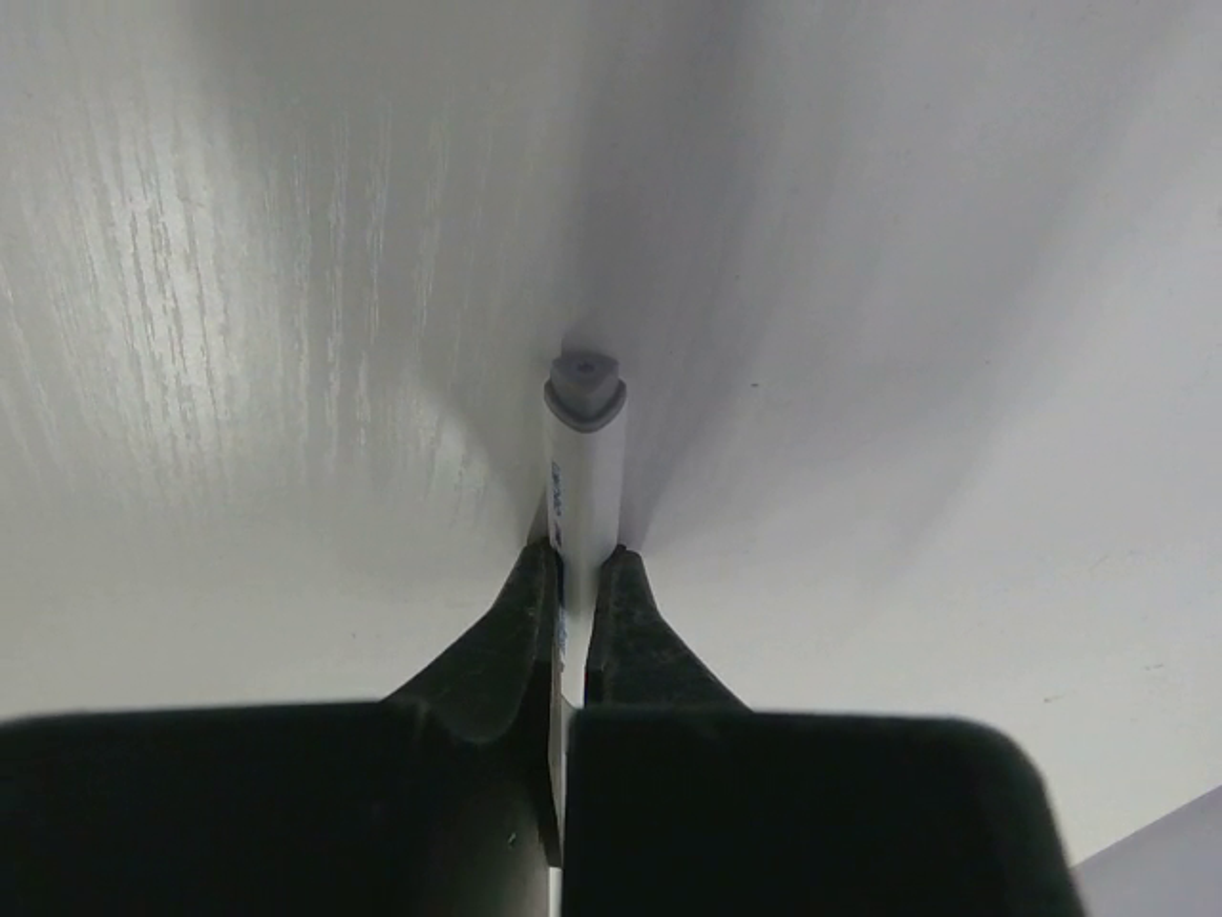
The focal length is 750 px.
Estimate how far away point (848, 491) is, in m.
0.14
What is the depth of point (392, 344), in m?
0.11
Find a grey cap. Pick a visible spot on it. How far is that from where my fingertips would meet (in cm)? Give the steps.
Where the fingertips would meet: pixel (587, 550), depth ≈ 14.9 cm
Grey cap: pixel (583, 390), depth ≈ 10.7 cm
Forward = object depth − fingertip depth = 10.7 − 14.9 = -4.2 cm
Right of the fingertips ≈ 0.1 cm
Down from the fingertips ≈ -2.7 cm
Straight-line distance = √(forward² + right² + down²) = √((-4.2)² + 0.1² + (-2.7)²) = 5.0 cm
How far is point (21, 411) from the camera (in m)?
0.11
